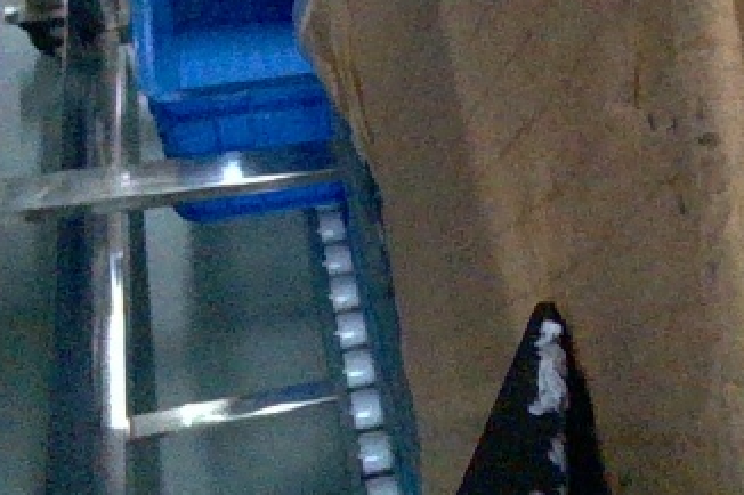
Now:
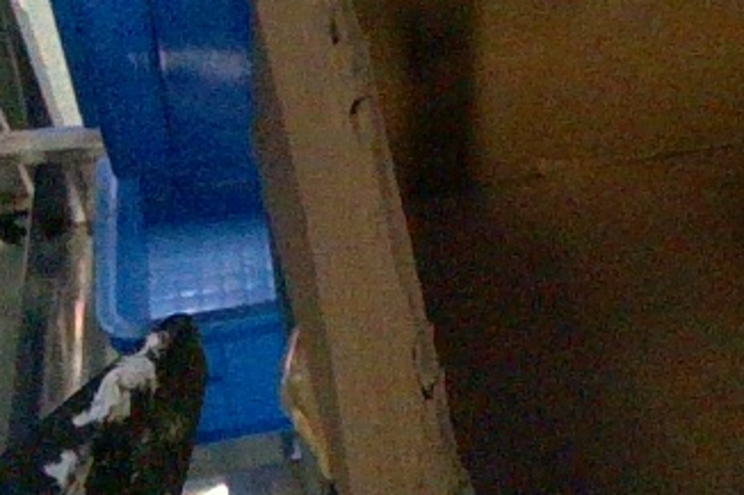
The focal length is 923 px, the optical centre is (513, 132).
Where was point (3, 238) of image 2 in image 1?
[40, 48]
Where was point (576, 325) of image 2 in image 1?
hidden
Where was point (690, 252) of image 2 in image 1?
out of view
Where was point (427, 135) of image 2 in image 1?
out of view
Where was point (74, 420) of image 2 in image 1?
on the gripper
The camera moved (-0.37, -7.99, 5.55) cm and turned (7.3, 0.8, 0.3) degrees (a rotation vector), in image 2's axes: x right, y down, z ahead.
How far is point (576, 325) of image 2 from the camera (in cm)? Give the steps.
In image 1: hidden, so can't triangulate
Depth by eye ~ 39.9 cm
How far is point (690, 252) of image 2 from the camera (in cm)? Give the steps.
In image 1: out of view, so can't triangulate
Depth by eye ~ 43.5 cm
